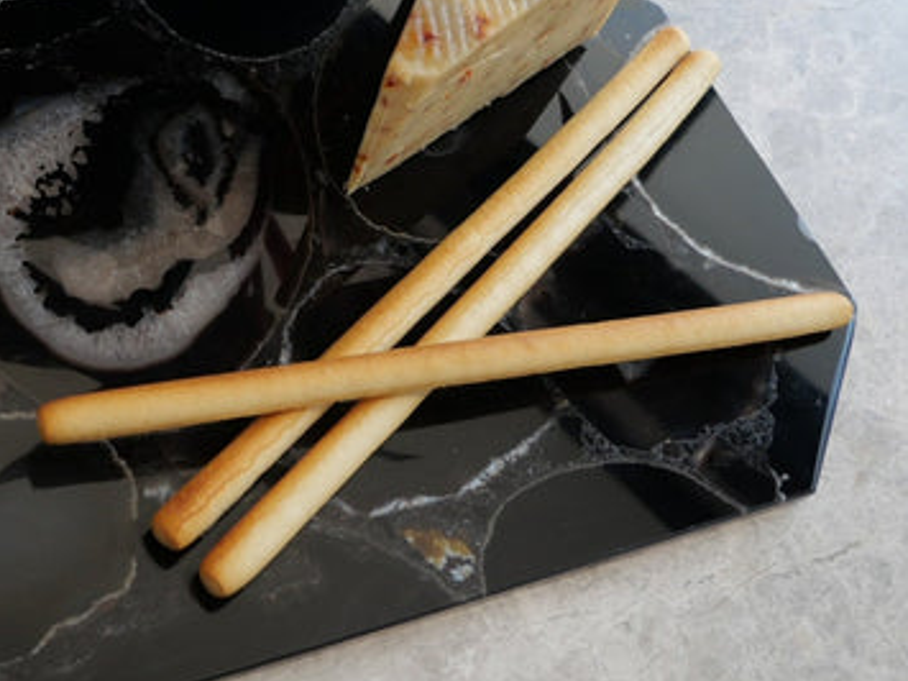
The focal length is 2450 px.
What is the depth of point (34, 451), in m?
0.72
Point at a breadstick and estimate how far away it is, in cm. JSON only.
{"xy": [436, 369], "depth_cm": 72.9}
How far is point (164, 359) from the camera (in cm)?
74.3
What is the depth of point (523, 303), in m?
0.77
